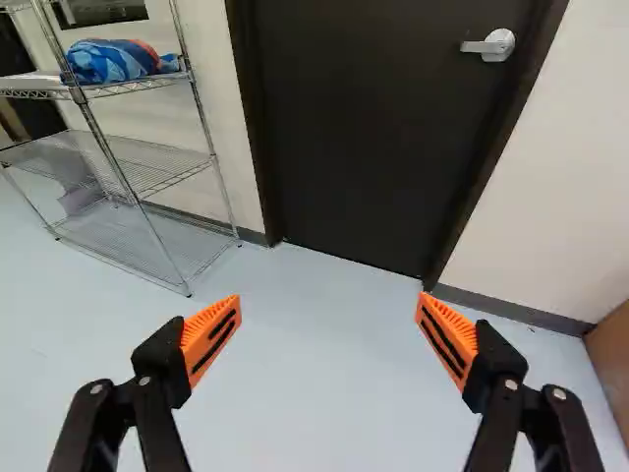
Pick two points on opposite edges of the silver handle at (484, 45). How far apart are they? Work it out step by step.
True span ~ 14.1 cm
Edge pixels: (461, 45), (514, 45)
Span in pixels = 514 - 461 = 53 px
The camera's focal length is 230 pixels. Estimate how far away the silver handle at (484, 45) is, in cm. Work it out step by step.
Distance = focal length * true span / span in pixels = 230 * 14.1 / 53 = 61.2 cm
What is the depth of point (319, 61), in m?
0.86
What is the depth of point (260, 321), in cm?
109.6
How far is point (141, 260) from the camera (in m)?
1.36
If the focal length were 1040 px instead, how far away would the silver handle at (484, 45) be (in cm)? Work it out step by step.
Distance = focal length * true span / span in pixels = 1040 * 14.1 / 53 = 276.7 cm
